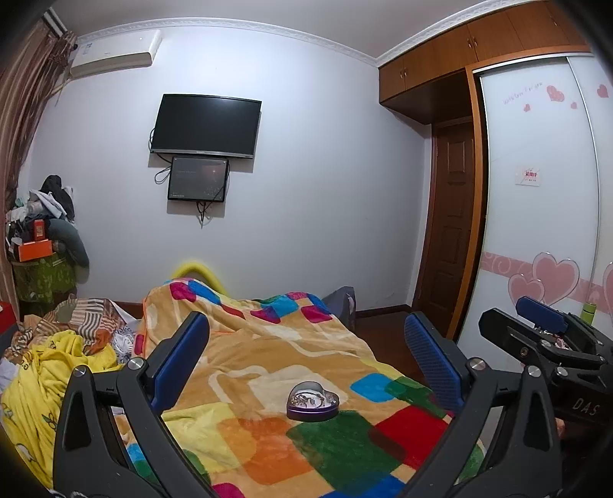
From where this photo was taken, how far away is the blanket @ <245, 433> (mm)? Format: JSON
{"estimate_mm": 274}
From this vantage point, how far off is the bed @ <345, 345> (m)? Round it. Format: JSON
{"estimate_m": 0.80}
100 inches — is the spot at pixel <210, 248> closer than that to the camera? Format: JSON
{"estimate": true}
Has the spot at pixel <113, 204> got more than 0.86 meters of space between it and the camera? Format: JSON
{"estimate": true}
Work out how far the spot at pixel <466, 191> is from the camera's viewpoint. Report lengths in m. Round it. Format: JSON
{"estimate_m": 1.70}
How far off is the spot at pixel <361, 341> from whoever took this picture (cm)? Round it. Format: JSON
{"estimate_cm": 82}
